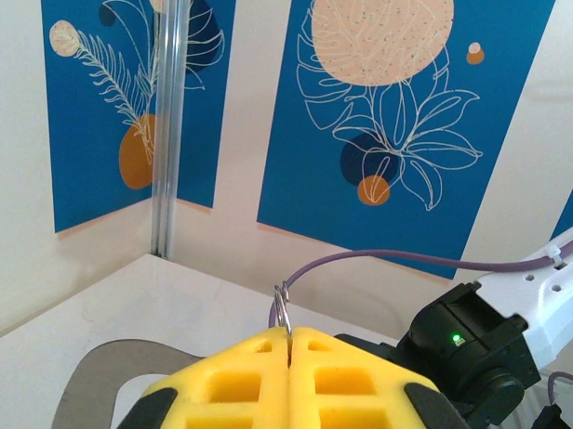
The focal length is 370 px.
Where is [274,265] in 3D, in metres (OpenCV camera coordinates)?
(-0.026, 0.114, 0.827)

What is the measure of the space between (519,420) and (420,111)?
1.716ft

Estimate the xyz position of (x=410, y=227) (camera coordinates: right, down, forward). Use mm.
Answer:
(239, 24, 704)

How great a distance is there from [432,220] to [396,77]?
27.0cm

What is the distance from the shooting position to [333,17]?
2.123ft

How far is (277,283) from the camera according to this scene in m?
0.838

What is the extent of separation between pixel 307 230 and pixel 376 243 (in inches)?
5.68

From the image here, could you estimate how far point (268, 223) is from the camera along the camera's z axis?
80.4cm

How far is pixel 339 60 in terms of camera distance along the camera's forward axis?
2.177ft

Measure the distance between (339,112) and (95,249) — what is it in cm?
54.5

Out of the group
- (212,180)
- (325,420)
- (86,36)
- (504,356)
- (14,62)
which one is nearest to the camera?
(325,420)

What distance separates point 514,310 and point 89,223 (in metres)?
0.684

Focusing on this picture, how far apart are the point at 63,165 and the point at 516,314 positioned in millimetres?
647

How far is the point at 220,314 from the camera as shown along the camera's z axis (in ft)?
2.267

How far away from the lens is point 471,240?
67.5cm

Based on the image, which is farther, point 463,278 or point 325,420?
point 463,278

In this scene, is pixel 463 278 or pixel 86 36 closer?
pixel 86 36

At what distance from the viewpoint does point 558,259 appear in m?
0.275

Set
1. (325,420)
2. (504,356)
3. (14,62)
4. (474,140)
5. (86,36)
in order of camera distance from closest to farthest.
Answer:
1. (325,420)
2. (504,356)
3. (14,62)
4. (86,36)
5. (474,140)

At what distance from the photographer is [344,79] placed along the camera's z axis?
67.0 cm

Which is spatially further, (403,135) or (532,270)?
(403,135)

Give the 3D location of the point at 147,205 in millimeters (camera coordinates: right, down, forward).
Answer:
(-319, -20, 837)

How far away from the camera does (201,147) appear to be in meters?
0.807
